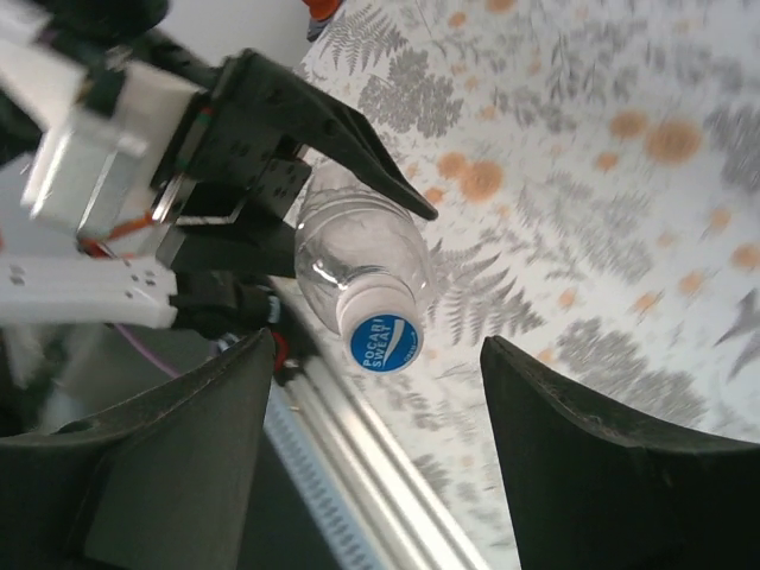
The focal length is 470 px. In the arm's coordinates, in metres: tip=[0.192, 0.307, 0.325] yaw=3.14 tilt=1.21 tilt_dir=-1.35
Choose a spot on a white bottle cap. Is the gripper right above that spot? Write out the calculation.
White bottle cap: at (378, 320)
Spot straight below the gripper: (407, 351)
Gap right in the image: about -0.005 m
Gap up in the image: about 0.010 m
Image right, in the arm's axes = (cos(yaw), sin(yaw)) = (cos(3.14), sin(3.14)) = (-1.000, 0.002)
Image up, in the arm's axes = (-sin(yaw), cos(yaw)) = (-0.002, -1.000)
Move = gap right * image right + gap up * image up = -0.005 * (-1.000, 0.002) + 0.010 * (-0.002, -1.000) = (0.005, -0.010) m
Goal = tip + move = (0.192, 0.307) + (0.005, -0.010) = (0.197, 0.297) m
Distance to move = sqrt(0.005^2 + (-0.010)^2) = 0.011 m
Lined up (within 0.02 m)? 0.011 < 0.02, so yes
